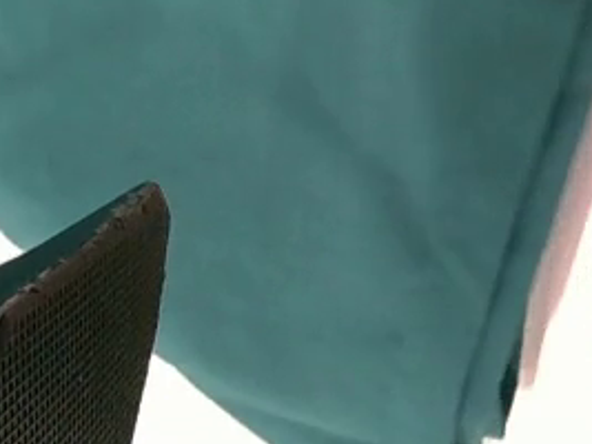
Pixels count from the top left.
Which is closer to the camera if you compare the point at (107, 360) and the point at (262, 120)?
The point at (107, 360)
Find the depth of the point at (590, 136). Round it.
About 24 cm
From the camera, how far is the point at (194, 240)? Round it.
About 28 cm
